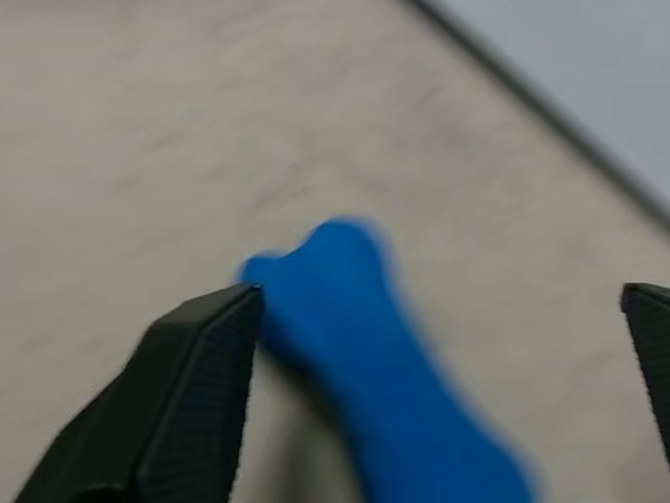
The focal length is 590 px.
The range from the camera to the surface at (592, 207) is 18.6 centimetres.
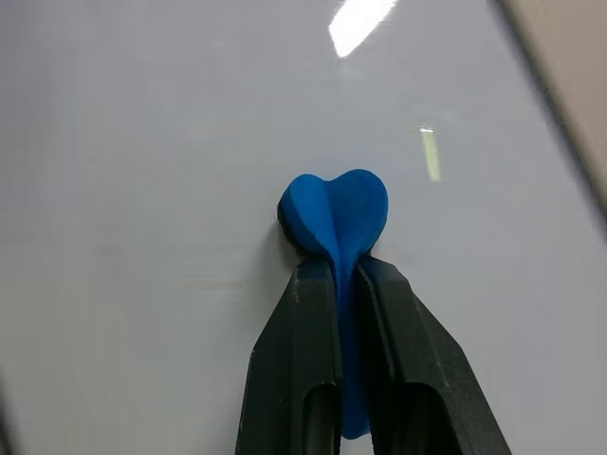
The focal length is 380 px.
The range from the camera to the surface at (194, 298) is 11.7 centimetres.
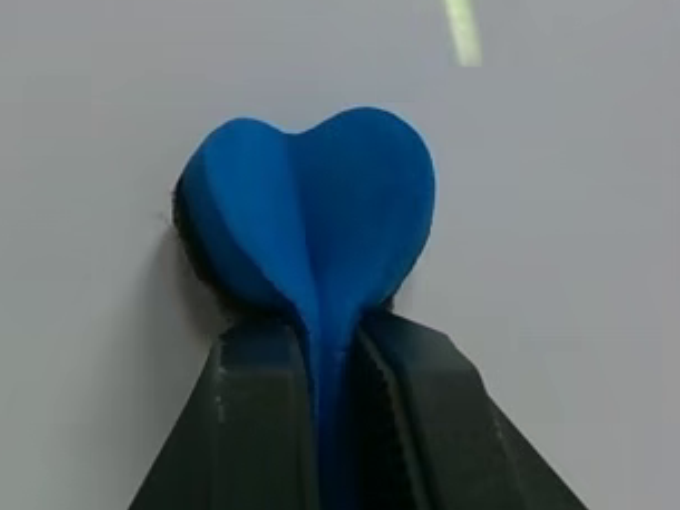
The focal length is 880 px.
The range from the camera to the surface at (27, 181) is 11.2 centimetres.
